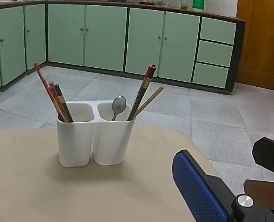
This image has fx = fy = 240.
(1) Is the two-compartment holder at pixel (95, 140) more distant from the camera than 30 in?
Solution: no
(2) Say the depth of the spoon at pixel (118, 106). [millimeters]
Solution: 487 mm
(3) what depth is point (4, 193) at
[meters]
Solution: 0.361 m
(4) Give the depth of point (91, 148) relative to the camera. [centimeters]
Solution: 48.2 cm
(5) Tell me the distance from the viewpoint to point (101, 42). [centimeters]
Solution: 234.3 cm
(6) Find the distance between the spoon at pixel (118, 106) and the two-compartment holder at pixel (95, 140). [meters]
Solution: 0.086 m
